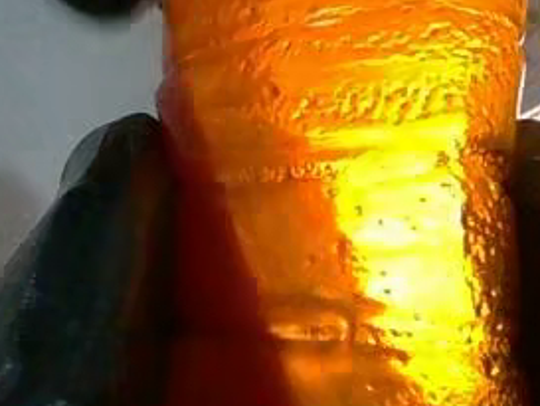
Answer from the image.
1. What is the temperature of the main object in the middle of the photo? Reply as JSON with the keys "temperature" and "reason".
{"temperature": null, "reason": "A photo can't show how warm or cold the object is."}
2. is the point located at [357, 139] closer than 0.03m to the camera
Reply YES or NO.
NO.
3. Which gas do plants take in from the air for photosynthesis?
Plants take in carbon dioxide for photosynthesis.
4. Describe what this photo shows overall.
A translucent, glossy orange object fills most of the view, with bright yellow light glowing through its right side and a deep red shadow on its left. Its surface looks rippled and uneven. Dark, blurry shapes sit on either side of it, against a plain grey background at the upper left.
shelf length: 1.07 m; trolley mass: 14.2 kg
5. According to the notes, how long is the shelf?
The shelf is 1.07 m long.
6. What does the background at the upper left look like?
Plain, blurry grey
